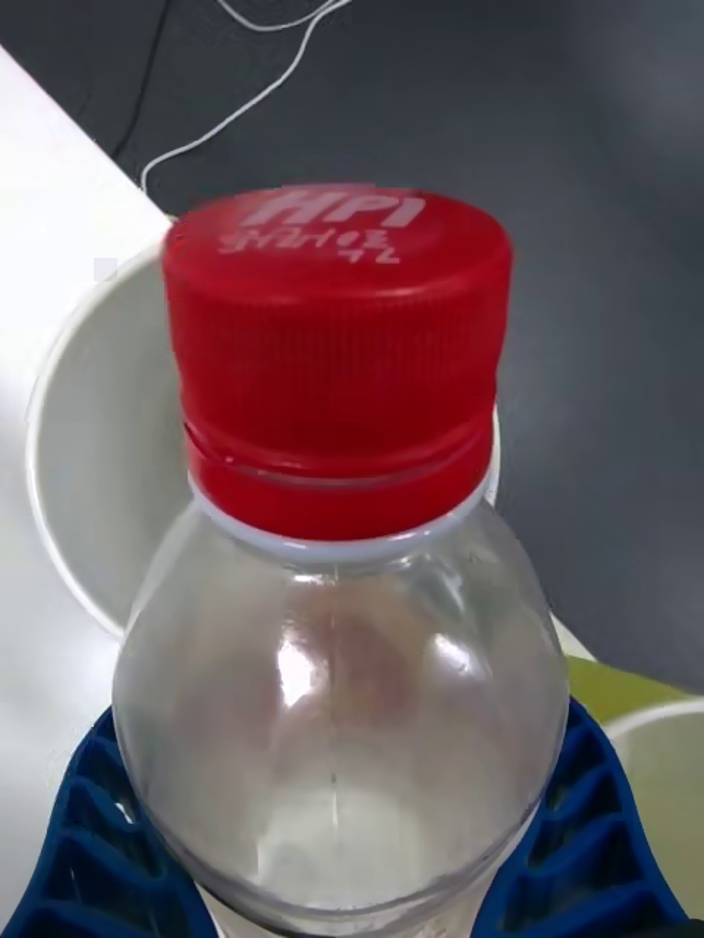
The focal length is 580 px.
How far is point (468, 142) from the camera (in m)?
1.291
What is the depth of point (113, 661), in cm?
46.8
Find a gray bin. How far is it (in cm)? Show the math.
Location: (81, 456)
Edge pixels: (89, 297), (120, 631)
Span in pixels = √((120 - 89)² + (631 - 297)²) = 335 px
Physical span ≈ 14.8 cm
Distance = focal length · physical span / span in pixels = 580 · 14.8 / 335 = 25.6 cm
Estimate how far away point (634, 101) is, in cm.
129.3
